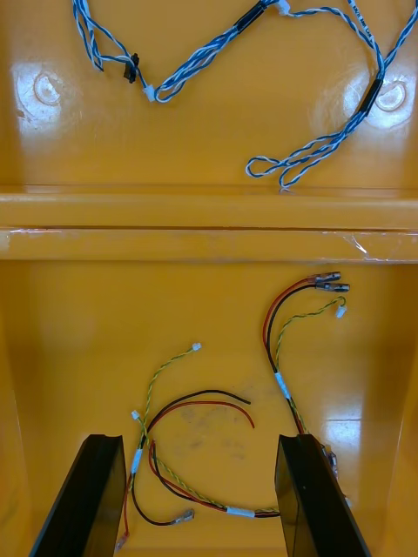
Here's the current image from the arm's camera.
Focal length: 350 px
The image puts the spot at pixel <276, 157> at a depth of 0.216 m.
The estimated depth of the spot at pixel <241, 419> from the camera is 0.264 m.
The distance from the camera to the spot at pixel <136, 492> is 0.280 m.
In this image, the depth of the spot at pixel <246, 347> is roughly 0.249 m.
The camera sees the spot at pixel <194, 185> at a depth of 0.219 m.
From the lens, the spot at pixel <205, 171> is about 0.217 m away.
